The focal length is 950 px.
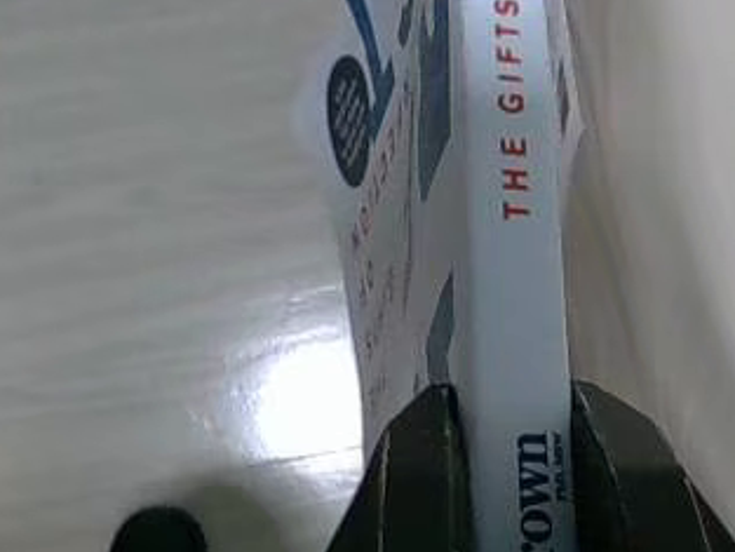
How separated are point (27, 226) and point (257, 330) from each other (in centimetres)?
18.6

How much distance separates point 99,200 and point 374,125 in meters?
0.533

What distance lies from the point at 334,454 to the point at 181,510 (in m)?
0.110

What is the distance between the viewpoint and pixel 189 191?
70.1cm

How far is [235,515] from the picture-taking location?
659 millimetres

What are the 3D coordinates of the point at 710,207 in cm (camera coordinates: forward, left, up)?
(25.4, -9.4, 1.9)

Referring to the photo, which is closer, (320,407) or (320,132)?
(320,132)

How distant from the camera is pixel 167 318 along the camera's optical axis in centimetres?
68.3

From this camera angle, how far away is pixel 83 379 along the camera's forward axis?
679 millimetres

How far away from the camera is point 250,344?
67.8 centimetres

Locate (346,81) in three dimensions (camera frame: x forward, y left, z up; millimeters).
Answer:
(227, 5, 46)

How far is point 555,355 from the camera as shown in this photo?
0.301 feet

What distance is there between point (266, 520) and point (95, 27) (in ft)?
1.283

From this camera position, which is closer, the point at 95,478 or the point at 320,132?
the point at 320,132

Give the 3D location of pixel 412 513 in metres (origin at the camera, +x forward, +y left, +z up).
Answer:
(0.077, -0.004, -0.019)

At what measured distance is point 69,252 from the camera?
697 mm

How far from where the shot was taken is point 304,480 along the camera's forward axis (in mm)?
667

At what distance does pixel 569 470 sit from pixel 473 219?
0.029 m

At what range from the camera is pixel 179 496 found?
663 millimetres

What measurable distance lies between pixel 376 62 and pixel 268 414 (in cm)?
49.8
